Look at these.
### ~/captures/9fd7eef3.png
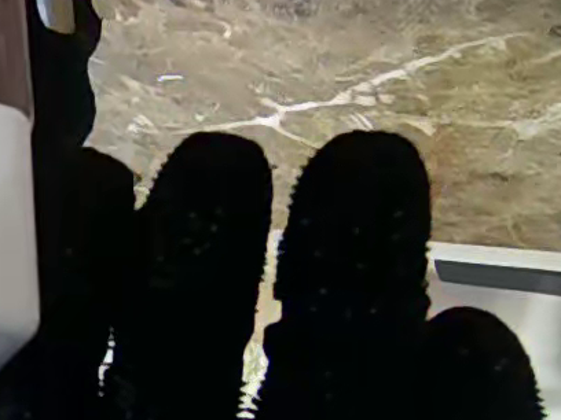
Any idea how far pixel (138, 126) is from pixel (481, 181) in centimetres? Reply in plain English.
I'd say 23.8 centimeters.
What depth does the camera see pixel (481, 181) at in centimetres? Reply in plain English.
50.6 centimeters from the camera.
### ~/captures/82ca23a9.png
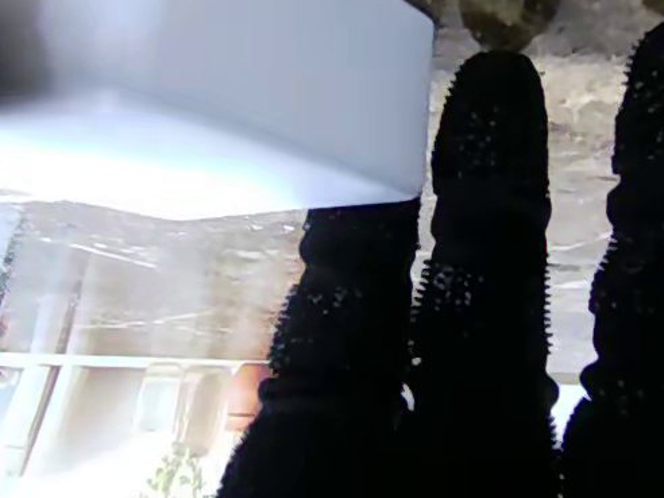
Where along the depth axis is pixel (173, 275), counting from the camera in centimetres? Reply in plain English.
37.1 centimeters or so.
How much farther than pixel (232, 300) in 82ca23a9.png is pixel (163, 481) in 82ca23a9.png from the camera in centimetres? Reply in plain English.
It's 48.3 centimeters deeper.
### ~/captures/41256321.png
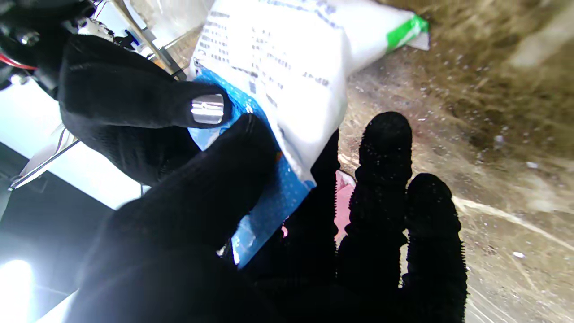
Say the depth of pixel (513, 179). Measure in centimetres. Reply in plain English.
The depth is 9.2 centimeters.
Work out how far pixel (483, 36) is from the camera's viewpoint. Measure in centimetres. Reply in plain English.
I'd say 6.8 centimeters.
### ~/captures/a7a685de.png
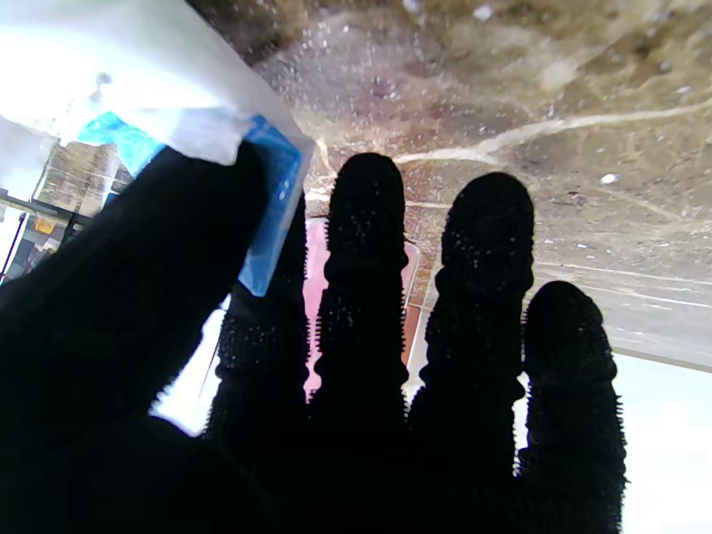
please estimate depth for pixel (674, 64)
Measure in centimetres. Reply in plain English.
Around 7.2 centimeters.
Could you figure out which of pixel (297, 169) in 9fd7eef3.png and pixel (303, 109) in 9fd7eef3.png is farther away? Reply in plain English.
Pixel (297, 169) in 9fd7eef3.png is deeper.
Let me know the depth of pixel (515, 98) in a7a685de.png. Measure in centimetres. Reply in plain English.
The camera is 9.2 centimeters from pixel (515, 98) in a7a685de.png.
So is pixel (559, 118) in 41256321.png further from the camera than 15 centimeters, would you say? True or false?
False.
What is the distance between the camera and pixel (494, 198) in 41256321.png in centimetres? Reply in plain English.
10.6 centimeters from the camera.
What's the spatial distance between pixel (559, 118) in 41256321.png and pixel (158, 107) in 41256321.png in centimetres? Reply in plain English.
My estimate is 14.6 centimeters.
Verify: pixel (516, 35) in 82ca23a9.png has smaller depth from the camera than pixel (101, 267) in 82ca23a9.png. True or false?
True.
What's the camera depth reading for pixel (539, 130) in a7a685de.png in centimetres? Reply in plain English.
The depth is 10.2 centimeters.
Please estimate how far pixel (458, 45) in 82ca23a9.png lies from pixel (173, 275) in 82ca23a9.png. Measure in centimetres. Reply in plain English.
About 26.8 centimeters, straight-line.
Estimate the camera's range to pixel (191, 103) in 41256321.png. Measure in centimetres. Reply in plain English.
11.0 centimeters.
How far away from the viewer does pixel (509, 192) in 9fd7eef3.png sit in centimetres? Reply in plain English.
Pixel (509, 192) in 9fd7eef3.png sits about 50.6 centimeters away.
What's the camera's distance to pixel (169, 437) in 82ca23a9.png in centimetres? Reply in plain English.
Approximately 91.0 centimeters.
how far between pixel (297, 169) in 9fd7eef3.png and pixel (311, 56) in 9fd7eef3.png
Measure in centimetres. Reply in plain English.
approx 15.0 centimeters
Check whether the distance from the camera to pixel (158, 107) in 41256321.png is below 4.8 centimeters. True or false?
False.
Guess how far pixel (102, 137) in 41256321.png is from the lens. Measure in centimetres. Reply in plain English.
Pixel (102, 137) in 41256321.png sits about 14.0 centimeters away.
